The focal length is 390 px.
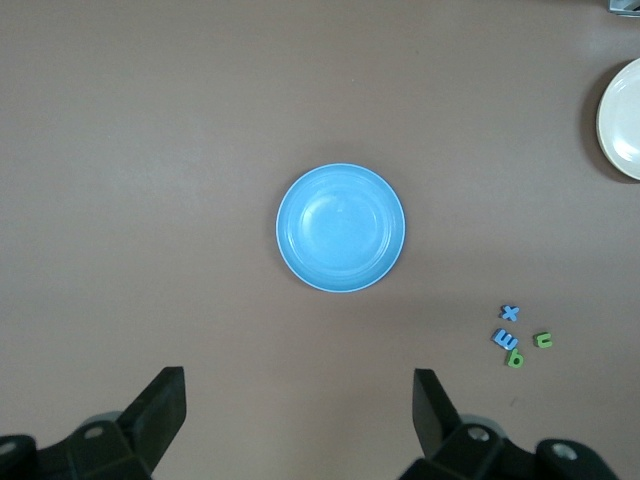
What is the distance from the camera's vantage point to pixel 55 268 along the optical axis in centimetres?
61.2

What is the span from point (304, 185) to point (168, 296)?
0.926 ft

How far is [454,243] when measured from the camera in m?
0.64

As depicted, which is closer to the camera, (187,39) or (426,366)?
(187,39)

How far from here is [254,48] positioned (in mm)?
597

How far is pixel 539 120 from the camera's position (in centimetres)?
62.5

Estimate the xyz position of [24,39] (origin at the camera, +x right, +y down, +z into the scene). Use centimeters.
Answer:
(-45.0, -30.9, 58.1)

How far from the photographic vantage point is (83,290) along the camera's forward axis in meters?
0.62

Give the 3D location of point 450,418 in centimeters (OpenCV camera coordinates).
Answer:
(3.8, 5.2, 11.5)

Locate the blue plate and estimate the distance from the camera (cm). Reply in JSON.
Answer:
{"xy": [340, 228], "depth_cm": 61.9}

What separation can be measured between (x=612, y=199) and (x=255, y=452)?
0.73 m

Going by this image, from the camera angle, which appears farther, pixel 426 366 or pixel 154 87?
pixel 426 366

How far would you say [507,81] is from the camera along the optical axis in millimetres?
618

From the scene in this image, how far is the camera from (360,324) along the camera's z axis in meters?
0.64

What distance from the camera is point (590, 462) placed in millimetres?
92

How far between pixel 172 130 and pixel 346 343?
0.44 m

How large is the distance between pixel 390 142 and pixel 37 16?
1.861 ft
